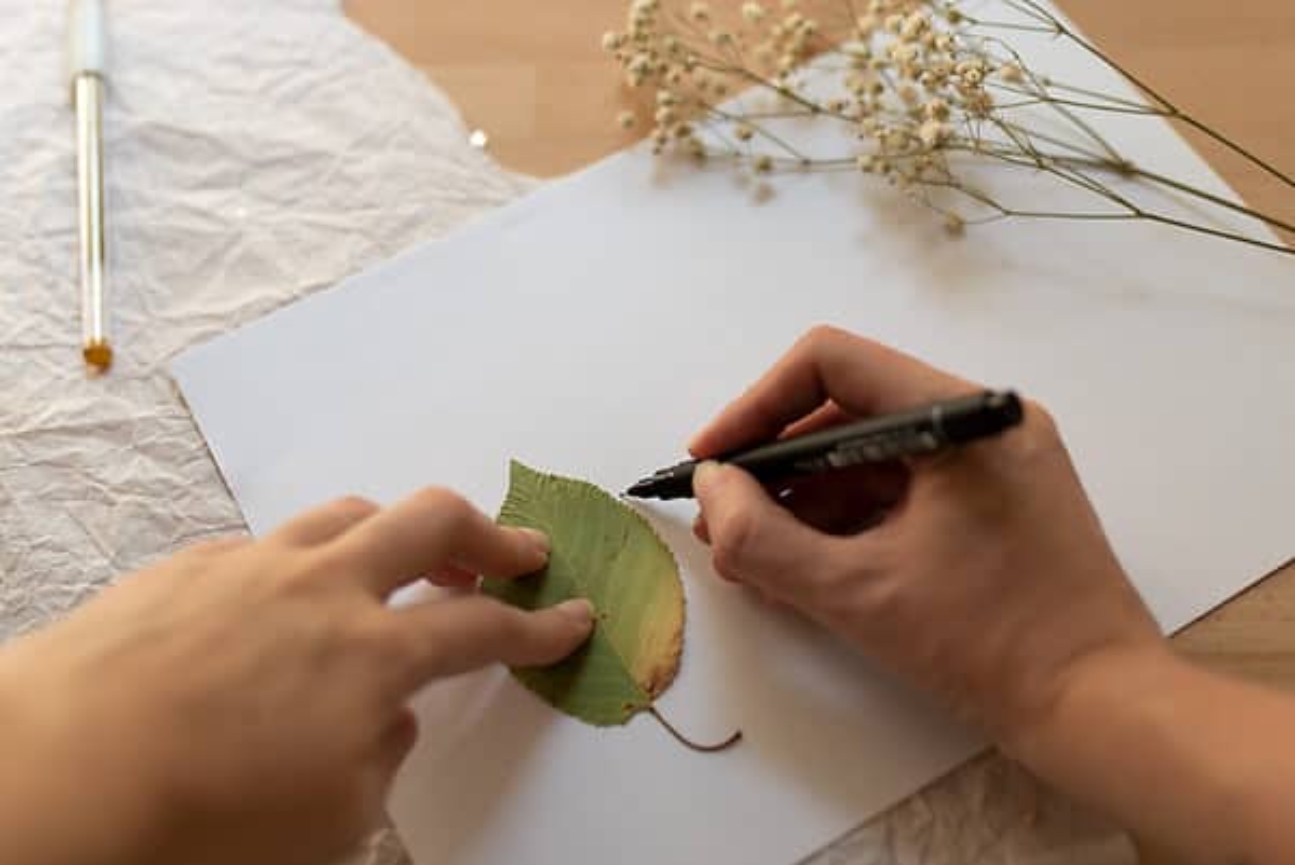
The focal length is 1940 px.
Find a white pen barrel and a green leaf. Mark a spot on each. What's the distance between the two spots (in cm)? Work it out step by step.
White pen barrel: pixel (91, 216), depth ≈ 62.8 cm
Green leaf: pixel (609, 585), depth ≈ 57.0 cm
Difference in the image plane ≈ 20.4 cm
Depth difference = 62.8 − 57.0 = 5.8 cm
Straight-line distance = √(difference in the image plane² + depth difference²) = √(20.4² + 5.8²) = 21.2 cm
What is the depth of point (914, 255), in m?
0.623
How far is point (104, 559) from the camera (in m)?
0.588
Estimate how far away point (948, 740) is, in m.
0.549
